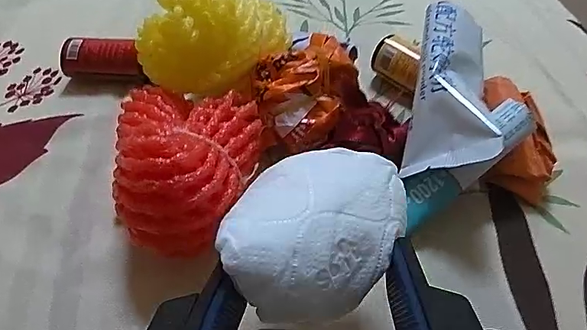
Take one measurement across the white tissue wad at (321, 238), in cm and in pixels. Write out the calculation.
True size ≈ 3.8 cm
Opposite edges: (254, 182), (375, 282)
Size in the image = √((375 − 254)² + (282 − 182)²) = 157 px
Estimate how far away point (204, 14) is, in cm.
17.5
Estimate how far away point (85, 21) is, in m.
0.30
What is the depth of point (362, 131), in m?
0.19
